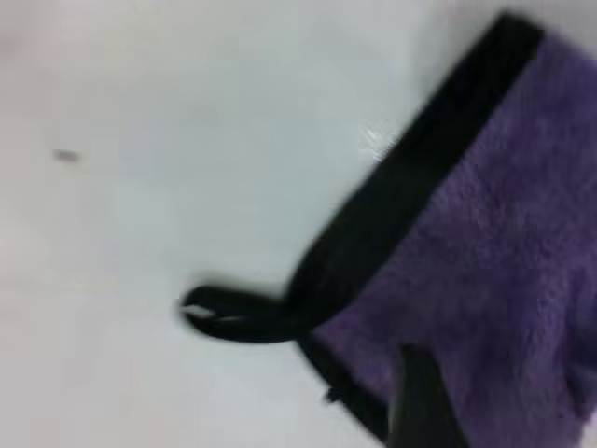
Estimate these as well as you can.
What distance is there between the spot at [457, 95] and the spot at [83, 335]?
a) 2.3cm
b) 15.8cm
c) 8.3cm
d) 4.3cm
b) 15.8cm
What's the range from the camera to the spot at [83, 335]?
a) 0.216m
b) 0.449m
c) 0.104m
a) 0.216m
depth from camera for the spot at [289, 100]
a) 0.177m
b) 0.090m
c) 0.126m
a) 0.177m
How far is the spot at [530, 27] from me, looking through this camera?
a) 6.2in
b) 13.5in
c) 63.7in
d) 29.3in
a) 6.2in
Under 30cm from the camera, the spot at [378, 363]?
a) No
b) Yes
b) Yes
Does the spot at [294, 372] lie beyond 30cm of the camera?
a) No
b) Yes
a) No
